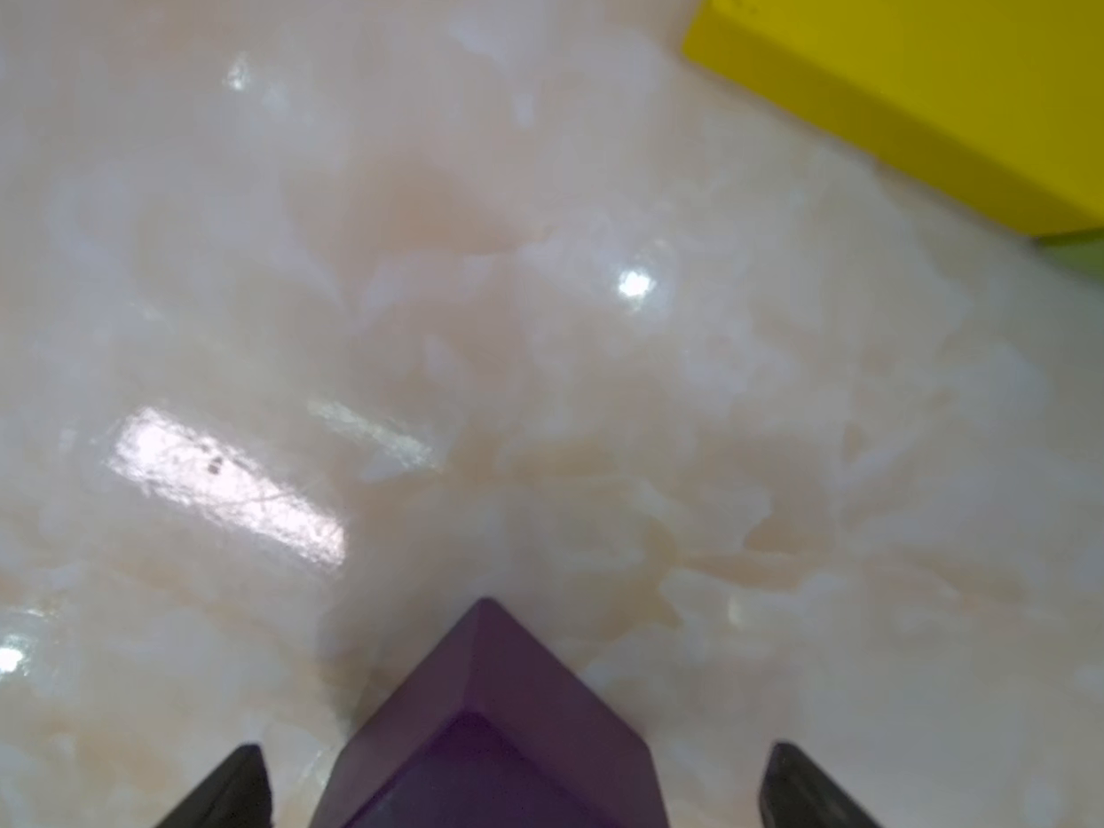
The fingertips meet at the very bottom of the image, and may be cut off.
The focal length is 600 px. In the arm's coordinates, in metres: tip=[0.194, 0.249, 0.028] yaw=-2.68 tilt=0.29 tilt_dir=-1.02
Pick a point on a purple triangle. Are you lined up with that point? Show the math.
Purple triangle: at (483, 768)
Going straight down, the gripper lands at: (518, 787)
Offset right in the picture ~ -0.004 m
Offset up in the picture ~ 0.011 m
Picture right, in the arm's axes = (cos(yaw), sin(yaw)) = (cos(-2.68), sin(-2.68)) = (-0.895, -0.445)
Picture up, in the arm's axes = (-sin(yaw), cos(yaw)) = (0.445, -0.895)
Move = offset right * picture right + offset up * picture up = -0.004 * (-0.895, -0.445) + 0.011 * (0.445, -0.895) = (0.008, -0.008) m
Target = tip + move = (0.194, 0.249) + (0.008, -0.008) = (0.202, 0.241) m
Length of the move = sqrt(0.008**2 + (-0.008)**2) = 0.011 m
Lined up (within 0.02 m)? 0.011 < 0.02, so yes
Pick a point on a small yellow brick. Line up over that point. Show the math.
Small yellow brick: at (975, 67)
Going straight down, the gripper lands at: (518, 787)
Offset right in the picture ~ 0.057 m
Offset up in the picture ~ 0.098 m
Picture right, in the arm's axes = (cos(yaw), sin(yaw)) = (cos(-2.68), sin(-2.68)) = (-0.895, -0.445)
Picture up, in the arm's axes = (-sin(yaw), cos(yaw)) = (0.445, -0.895)
Move = offset right * picture right + offset up * picture up = 0.057 * (-0.895, -0.445) + 0.098 * (0.445, -0.895) = (-0.007, -0.113) m
Target = tip + move = (0.194, 0.249) + (-0.007, -0.113) = (0.187, 0.136) m
Length of the move = sqrt((-0.007)**2 + (-0.113)**2) = 0.113 m
Lined up to begin with (within 0.02 m)? 0.113 >= 0.02, so no
